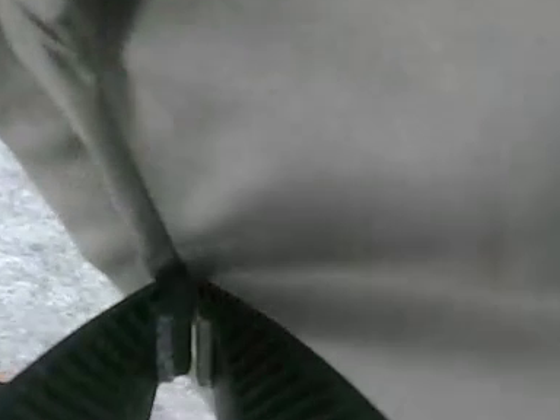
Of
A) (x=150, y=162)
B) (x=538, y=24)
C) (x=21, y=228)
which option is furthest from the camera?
(x=21, y=228)

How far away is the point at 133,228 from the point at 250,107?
34 millimetres

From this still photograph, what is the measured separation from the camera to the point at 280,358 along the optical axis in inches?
4.28

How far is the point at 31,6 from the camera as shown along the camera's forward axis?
3.43 inches

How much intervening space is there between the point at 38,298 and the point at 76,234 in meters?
0.03

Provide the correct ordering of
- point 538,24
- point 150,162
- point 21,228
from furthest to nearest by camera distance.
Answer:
point 21,228
point 150,162
point 538,24

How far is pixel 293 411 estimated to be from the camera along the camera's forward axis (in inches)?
3.82

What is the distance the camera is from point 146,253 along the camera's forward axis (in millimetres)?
121

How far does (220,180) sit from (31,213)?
0.04m

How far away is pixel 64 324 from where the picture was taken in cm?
15.4

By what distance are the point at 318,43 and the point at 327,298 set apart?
0.173 feet

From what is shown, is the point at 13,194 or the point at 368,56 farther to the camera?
the point at 13,194

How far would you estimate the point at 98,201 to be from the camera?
114 mm

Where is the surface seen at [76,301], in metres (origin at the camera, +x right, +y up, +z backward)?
(-0.046, -0.021, -0.147)

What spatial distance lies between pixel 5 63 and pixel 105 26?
0.71 inches

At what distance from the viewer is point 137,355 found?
4.25 inches

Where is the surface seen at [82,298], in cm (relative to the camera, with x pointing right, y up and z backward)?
(-4.4, -2.0, -14.6)

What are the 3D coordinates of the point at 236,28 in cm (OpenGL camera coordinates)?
(-0.6, 2.5, -9.1)

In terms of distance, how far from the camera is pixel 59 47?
0.300ft

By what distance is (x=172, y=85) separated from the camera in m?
0.10

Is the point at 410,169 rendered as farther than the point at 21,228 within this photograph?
No

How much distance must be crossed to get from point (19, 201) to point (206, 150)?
4.5cm

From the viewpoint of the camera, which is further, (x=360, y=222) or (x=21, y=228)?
(x=21, y=228)
